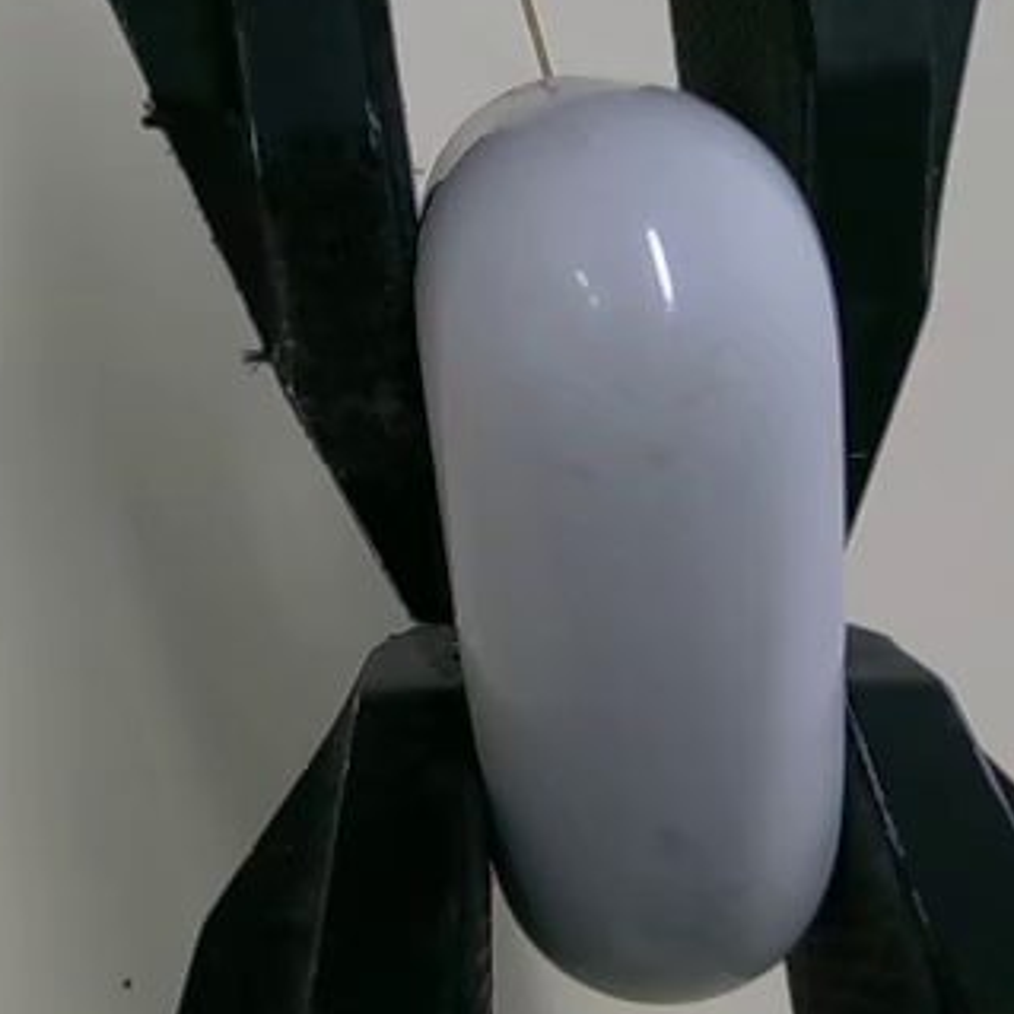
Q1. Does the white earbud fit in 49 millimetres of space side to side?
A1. Yes

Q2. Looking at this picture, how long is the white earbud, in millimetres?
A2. 49 millimetres

